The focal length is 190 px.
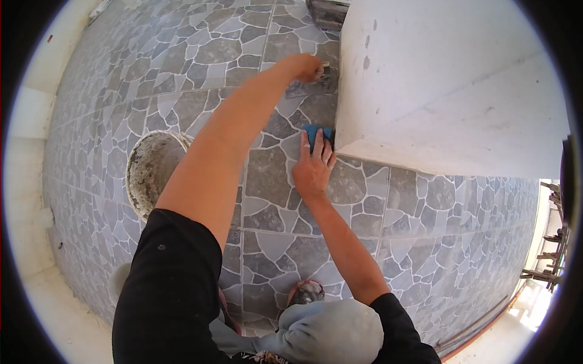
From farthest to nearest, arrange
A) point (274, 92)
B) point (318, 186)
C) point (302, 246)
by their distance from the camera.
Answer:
point (302, 246) > point (318, 186) > point (274, 92)

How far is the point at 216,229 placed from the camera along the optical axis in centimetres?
16.0

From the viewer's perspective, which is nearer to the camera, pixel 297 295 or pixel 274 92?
pixel 274 92

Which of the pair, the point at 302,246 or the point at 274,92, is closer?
the point at 274,92

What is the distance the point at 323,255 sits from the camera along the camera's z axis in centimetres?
49.9

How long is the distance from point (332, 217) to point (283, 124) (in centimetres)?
27.4

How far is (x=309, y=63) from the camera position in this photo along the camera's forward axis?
1.135 feet

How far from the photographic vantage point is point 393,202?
1.618 ft

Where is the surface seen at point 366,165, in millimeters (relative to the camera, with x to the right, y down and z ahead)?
(211, -48, 489)

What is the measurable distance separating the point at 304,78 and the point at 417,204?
0.491m

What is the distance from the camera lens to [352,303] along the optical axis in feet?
0.730

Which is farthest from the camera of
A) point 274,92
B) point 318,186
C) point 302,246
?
point 302,246

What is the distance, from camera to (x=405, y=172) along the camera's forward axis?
0.491 metres

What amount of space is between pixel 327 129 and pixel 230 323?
0.639 metres

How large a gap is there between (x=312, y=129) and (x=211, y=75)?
1.189 ft

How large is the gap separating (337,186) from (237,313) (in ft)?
1.759

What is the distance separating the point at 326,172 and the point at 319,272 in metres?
0.292

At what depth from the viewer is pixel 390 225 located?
49.5 centimetres

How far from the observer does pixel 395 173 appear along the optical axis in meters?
0.491

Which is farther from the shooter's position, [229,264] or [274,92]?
[229,264]

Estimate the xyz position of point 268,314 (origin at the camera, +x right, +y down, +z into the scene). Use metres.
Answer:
(-0.073, 0.439, 0.509)

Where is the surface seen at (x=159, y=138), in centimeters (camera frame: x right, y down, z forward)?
(-30.1, -10.2, 34.6)

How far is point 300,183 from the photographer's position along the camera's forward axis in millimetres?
444
